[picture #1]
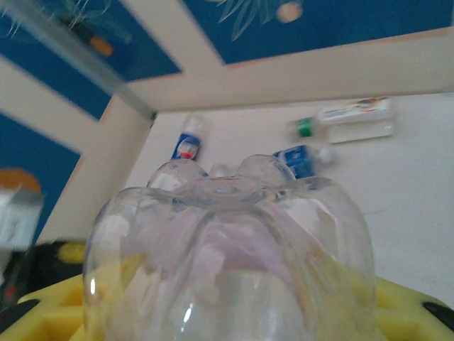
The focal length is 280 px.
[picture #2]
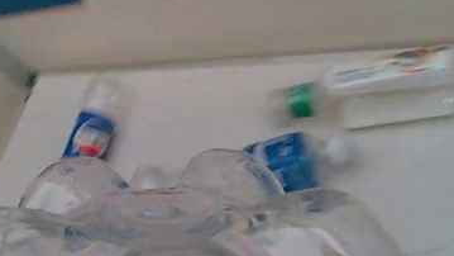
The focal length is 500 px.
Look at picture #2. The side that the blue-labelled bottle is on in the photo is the right.
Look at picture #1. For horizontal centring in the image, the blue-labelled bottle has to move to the left.
